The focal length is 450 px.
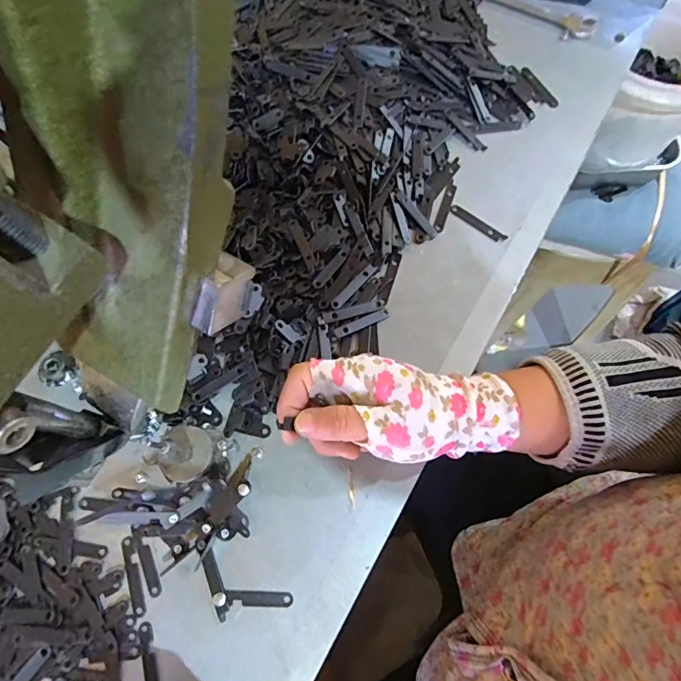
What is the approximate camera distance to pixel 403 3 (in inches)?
17.88

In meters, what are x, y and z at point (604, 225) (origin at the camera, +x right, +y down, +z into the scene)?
(0.394, -0.171, 0.678)

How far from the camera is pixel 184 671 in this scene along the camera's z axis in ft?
0.936

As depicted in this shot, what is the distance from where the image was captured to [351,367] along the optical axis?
0.892ft

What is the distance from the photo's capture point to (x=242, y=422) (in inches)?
12.98

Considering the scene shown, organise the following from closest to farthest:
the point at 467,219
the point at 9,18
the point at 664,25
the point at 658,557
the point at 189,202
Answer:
the point at 9,18, the point at 189,202, the point at 658,557, the point at 467,219, the point at 664,25

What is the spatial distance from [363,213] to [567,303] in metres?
1.003

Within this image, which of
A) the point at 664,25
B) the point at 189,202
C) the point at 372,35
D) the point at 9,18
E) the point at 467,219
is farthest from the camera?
the point at 664,25

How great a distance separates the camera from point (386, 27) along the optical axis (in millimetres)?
441

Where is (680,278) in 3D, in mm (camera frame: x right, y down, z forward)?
(921, -165, 1224)

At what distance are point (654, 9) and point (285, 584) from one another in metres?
0.629

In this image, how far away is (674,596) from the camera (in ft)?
0.644

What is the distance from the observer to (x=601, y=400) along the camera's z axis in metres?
0.278

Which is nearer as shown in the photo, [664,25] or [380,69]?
[380,69]

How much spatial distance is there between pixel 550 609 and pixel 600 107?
1.396 feet

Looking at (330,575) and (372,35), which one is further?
(372,35)

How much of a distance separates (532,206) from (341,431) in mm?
268

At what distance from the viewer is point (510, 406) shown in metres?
0.282

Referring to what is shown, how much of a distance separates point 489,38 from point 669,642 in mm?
503

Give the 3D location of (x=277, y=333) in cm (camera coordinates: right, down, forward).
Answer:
(-4.8, -0.5, 34.2)

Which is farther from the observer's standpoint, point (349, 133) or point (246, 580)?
point (349, 133)

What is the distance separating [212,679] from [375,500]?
15.4 centimetres

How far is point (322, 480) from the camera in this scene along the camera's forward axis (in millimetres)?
322
